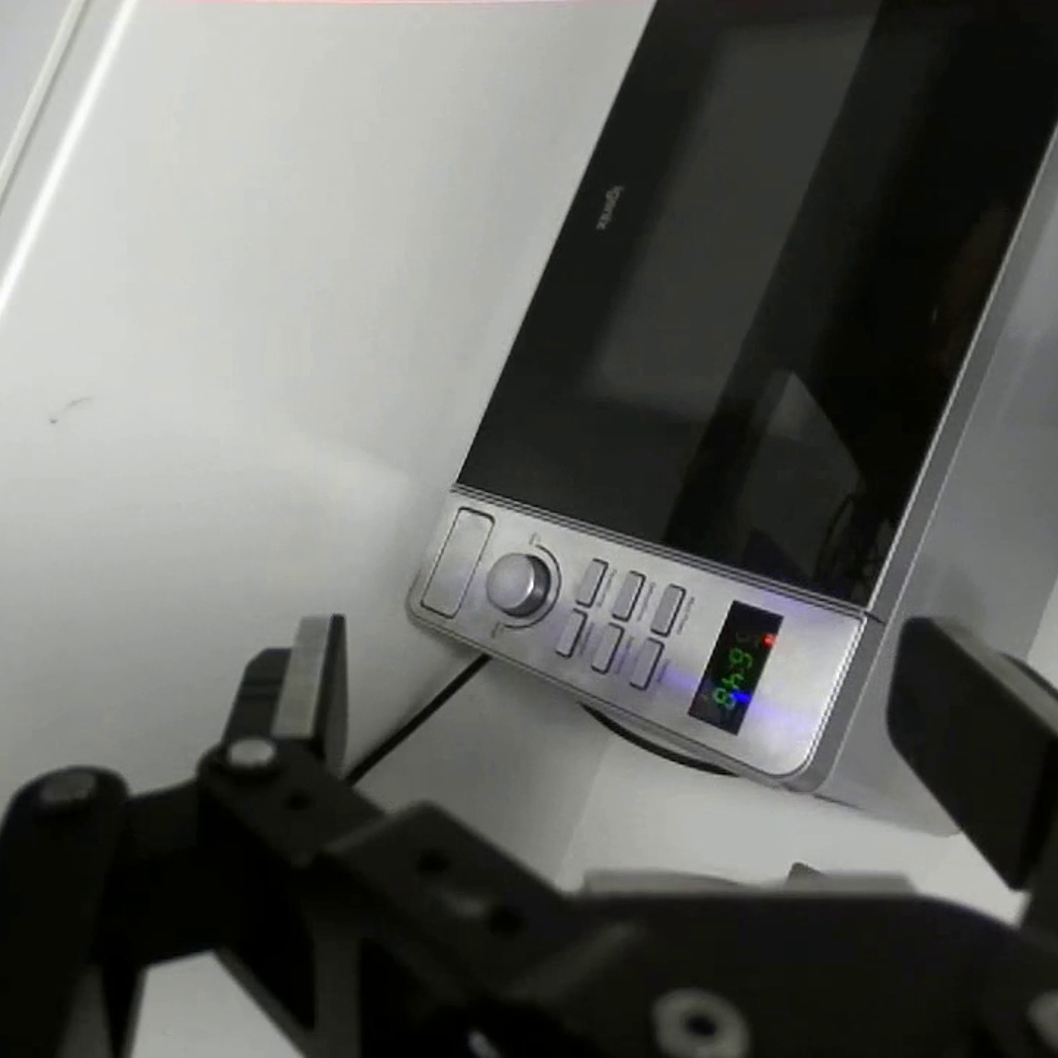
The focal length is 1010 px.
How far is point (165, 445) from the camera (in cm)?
45.3
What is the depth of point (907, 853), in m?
0.654
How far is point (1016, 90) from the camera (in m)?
0.442
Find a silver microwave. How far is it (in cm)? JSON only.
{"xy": [1019, 384], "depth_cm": 46.9}
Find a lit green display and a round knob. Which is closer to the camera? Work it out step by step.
Lit green display: pixel (738, 669), depth ≈ 43.7 cm
Round knob: pixel (516, 584), depth ≈ 51.2 cm
Depths: 43.7 < 51.2
Closer to the camera: lit green display
